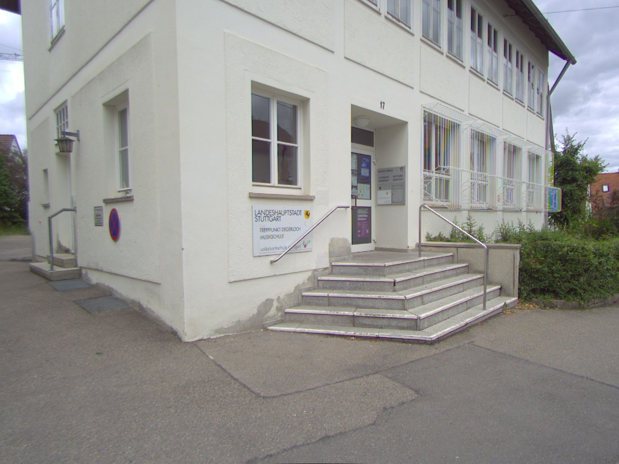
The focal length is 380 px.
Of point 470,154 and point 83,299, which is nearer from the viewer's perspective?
point 83,299

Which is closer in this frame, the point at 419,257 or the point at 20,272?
the point at 419,257

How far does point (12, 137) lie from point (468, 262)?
54174 mm

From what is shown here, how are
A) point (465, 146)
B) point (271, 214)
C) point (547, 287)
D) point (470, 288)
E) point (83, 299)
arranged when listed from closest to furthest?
point (271, 214), point (83, 299), point (470, 288), point (547, 287), point (465, 146)

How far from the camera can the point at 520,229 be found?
36.5 feet

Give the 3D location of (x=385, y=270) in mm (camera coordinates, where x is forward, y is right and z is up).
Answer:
(5972, 1215, -585)

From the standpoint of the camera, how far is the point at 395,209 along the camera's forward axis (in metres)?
7.92

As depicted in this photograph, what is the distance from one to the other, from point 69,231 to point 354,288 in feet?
21.5

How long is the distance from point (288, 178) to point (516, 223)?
9.46m

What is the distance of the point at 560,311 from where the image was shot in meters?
6.41

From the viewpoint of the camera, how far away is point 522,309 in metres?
6.47

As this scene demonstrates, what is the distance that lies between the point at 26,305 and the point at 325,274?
423cm

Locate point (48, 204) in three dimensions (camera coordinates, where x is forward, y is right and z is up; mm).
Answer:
(8623, -5731, 589)

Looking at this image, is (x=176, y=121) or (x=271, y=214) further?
(x=271, y=214)

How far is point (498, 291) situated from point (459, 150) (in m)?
3.83

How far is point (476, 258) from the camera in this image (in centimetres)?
727

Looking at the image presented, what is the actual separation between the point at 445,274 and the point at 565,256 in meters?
2.43

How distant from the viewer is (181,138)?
4349mm

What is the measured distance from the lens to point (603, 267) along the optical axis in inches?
314

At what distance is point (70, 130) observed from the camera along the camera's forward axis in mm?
7052

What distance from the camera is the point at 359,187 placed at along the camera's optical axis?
8164 mm

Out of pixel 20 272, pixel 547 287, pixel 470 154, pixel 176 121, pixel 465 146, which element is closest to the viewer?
pixel 176 121

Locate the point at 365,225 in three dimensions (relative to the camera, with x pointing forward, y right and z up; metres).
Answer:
(8.32, 1.23, 0.14)
